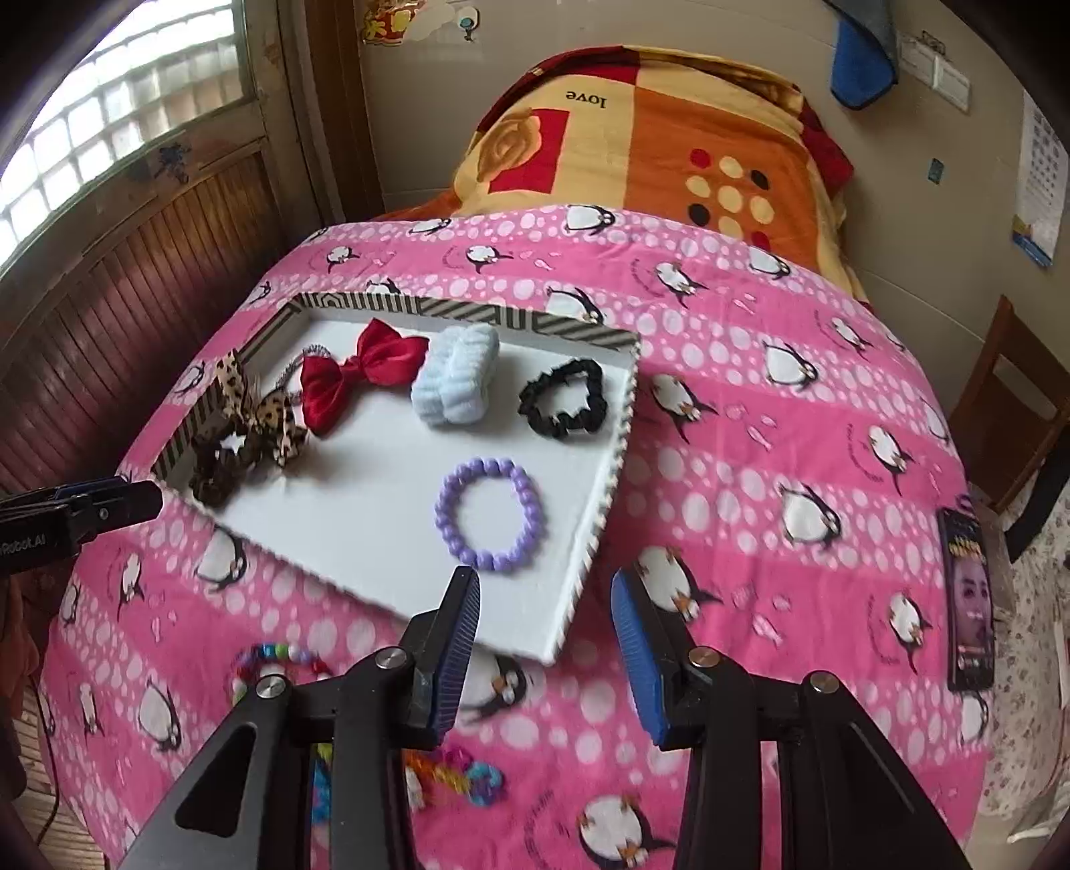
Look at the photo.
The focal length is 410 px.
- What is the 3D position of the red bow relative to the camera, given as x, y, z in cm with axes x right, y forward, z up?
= (-11.1, 28.1, 8.3)
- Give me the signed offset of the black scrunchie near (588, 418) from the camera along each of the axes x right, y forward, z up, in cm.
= (3.2, 26.0, 3.6)
